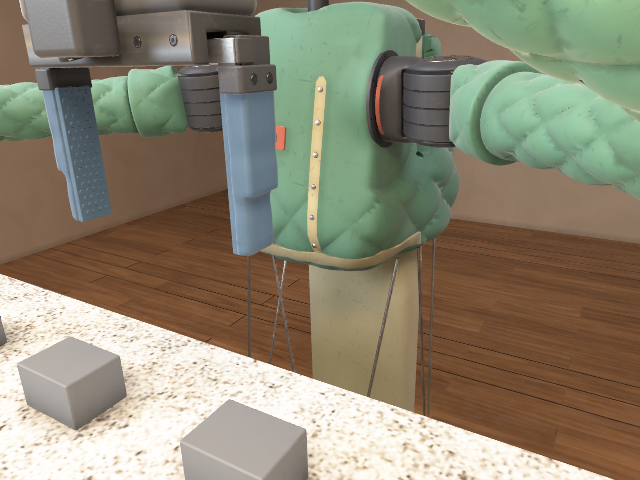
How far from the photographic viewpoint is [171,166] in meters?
4.529

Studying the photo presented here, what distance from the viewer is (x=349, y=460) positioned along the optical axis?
431 millimetres

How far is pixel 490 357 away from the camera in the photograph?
2.209m

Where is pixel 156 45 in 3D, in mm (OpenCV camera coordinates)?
(-67, -79, 205)

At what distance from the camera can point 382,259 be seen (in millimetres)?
924

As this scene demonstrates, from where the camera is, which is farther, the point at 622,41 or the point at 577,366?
the point at 577,366

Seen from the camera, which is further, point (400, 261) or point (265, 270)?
point (265, 270)

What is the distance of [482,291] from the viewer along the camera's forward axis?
2.832m

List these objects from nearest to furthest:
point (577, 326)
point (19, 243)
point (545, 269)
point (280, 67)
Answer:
point (280, 67), point (577, 326), point (545, 269), point (19, 243)

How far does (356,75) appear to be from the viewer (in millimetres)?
801

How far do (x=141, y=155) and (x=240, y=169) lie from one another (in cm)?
431.8

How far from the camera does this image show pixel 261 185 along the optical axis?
225 millimetres

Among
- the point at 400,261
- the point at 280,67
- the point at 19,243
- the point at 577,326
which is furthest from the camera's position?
the point at 19,243

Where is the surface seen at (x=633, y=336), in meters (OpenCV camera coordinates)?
(1.465, 0.451, 2.350)

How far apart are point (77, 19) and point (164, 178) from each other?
4.498 meters

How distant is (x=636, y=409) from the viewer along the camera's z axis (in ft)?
6.126

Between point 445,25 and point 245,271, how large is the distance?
2.325m

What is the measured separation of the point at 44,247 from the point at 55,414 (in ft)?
11.723

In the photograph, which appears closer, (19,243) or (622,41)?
(622,41)

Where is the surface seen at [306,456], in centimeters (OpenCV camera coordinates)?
(-1.1, 17.4, 40.4)

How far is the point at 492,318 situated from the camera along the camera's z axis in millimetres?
2538

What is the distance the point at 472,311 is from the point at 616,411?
2.800ft

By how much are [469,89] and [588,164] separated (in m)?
0.214
